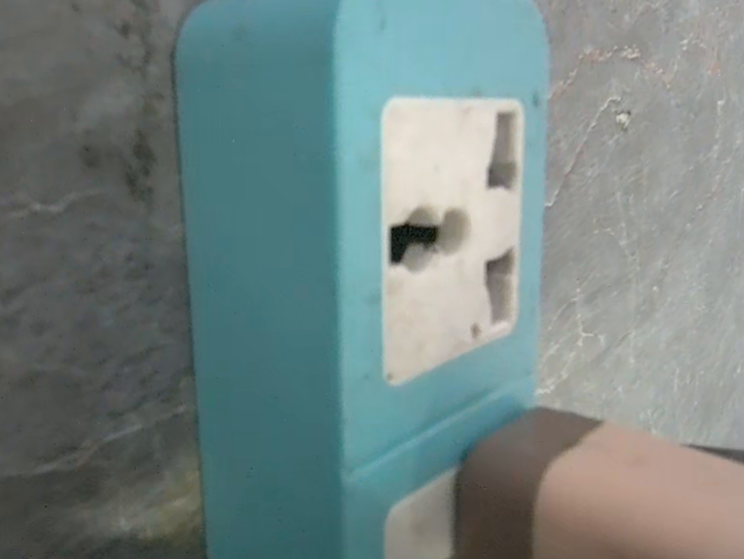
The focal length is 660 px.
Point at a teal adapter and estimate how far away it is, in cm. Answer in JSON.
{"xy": [361, 87], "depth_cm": 7.3}
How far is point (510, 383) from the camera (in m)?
0.11
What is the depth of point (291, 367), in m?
0.08
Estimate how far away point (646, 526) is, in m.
0.08
